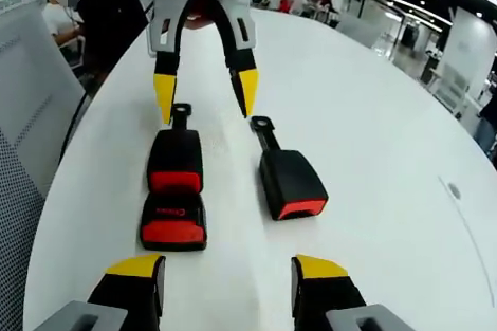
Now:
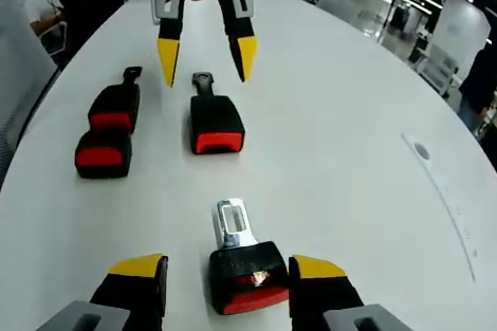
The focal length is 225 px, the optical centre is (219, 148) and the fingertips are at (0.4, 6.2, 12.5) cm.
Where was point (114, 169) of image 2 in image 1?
[192, 246]
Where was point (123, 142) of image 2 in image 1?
[194, 207]
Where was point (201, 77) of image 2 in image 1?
[260, 122]
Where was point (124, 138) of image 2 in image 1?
[196, 202]
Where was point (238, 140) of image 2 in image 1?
[319, 205]
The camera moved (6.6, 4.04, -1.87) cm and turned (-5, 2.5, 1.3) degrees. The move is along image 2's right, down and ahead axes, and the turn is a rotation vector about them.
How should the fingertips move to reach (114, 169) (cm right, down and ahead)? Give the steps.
Same point in image 1: (192, 246)
Lens distortion: too large to triangulate
Depth by eye ≈ 18.1 cm
Right of the camera ≈ -9.2 cm
Down from the camera ≈ 1.8 cm
Offset = (right, down, depth) - fingertips = (-9.2, 1.8, 18.1) - (0.4, 6.2, 12.5) = (-9.6, -4.4, 5.6) cm
Would the fingertips close on that exact spot? no
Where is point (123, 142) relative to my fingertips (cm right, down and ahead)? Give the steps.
Same point in image 1: (194, 207)
Lens distortion: too large to triangulate
Depth by eye ≈ 18.9 cm
Right of the camera ≈ -8.7 cm
Down from the camera ≈ -0.6 cm
Offset = (right, down, depth) - fingertips = (-8.7, -0.6, 18.9) - (0.4, 6.2, 12.5) = (-9.1, -6.8, 6.4) cm
Would the fingertips close on that exact spot? no
